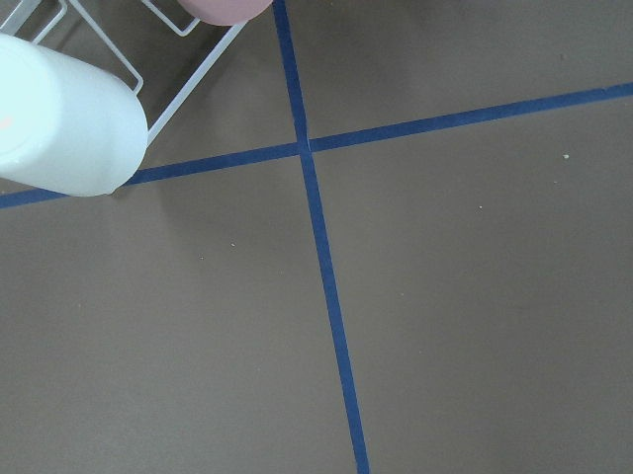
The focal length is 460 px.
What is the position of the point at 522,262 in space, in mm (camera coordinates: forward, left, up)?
(359, -160, -18)

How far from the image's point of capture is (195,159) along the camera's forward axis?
34.9 cm

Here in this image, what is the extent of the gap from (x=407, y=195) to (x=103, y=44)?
254 mm

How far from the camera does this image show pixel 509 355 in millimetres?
363

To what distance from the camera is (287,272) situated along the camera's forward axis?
0.356 meters

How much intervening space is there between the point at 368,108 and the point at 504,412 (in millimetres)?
263

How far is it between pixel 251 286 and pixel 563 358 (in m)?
0.253

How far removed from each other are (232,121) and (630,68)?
1.008 ft

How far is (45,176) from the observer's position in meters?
0.210

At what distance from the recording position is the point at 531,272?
1.179 ft

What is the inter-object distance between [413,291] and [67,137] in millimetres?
258

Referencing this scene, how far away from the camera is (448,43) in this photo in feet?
1.139

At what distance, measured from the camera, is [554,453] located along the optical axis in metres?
0.369

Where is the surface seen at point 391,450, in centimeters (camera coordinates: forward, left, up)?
(36.7, -5.9, -16.9)

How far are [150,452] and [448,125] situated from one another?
34.5cm

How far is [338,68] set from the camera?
347mm

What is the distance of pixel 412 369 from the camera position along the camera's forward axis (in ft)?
1.190

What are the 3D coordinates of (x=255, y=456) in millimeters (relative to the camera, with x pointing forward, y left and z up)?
(365, 49, -172)
